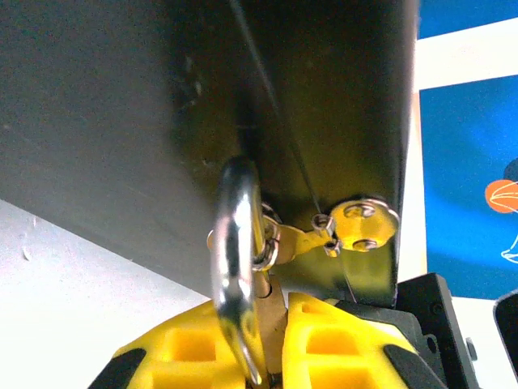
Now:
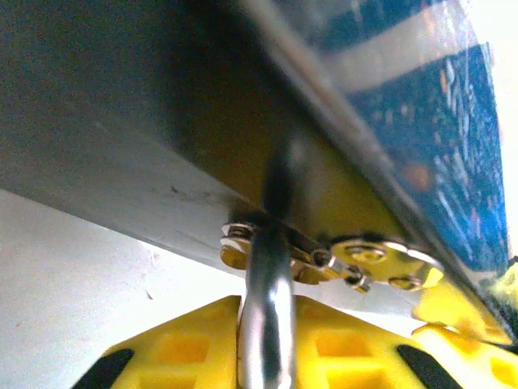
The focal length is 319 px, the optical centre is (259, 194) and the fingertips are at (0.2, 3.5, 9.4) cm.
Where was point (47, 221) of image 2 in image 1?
out of view
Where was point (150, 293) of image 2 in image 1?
[26, 254]
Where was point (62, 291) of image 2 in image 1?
out of view
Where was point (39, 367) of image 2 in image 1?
out of view
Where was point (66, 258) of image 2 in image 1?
out of view
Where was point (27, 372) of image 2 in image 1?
out of view
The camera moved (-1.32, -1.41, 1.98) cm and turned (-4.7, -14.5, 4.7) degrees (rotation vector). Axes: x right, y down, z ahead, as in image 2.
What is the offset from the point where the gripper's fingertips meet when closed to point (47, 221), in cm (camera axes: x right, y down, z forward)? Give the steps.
In image 1: out of view, so can't triangulate
Estimated depth: about 8.1 cm
Right of the camera = (x - centre x) * depth / focal length = (47 - 259) * 8.1 / 319 = -5.4 cm
Down from the camera = (y - centre y) * depth / focal length = (221 - 194) * 8.1 / 319 = 0.7 cm
Offset = (right, down, depth) - fingertips = (-5.4, 0.7, 8.1) - (0.2, 3.5, 9.4) = (-5.6, -2.8, -1.3) cm
Between the fingers? no
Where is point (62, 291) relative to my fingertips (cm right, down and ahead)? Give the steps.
In image 1: out of view, so can't triangulate
Estimated depth: about 8.2 cm
Right of the camera = (x - centre x) * depth / focal length = (62 - 259) * 8.2 / 319 = -5.1 cm
Down from the camera = (y - centre y) * depth / focal length = (291 - 194) * 8.2 / 319 = 2.5 cm
Offset = (right, down, depth) - fingertips = (-5.1, 2.5, 8.2) - (0.2, 3.5, 9.4) = (-5.3, -1.0, -1.2) cm
Between the fingers? no
